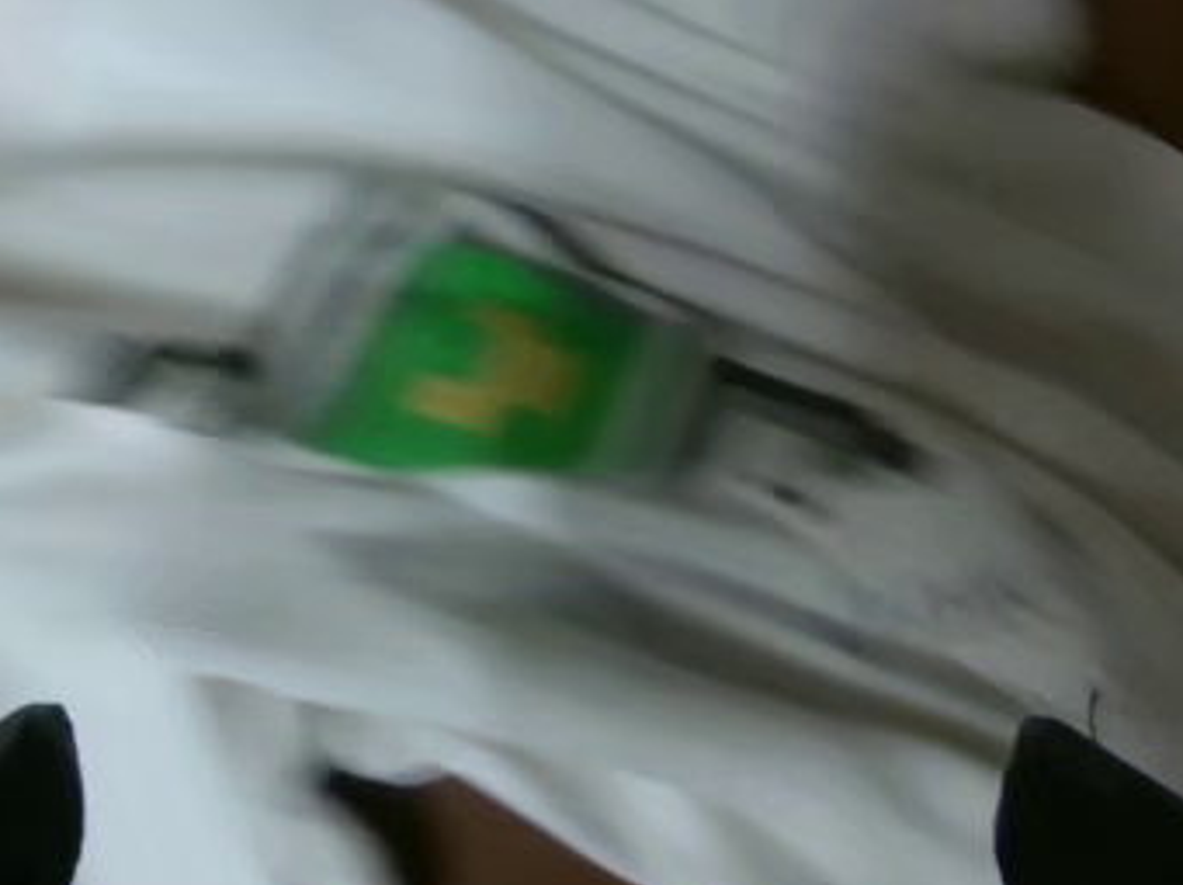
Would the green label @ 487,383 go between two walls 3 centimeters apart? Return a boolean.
false

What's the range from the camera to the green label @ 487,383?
22 centimeters

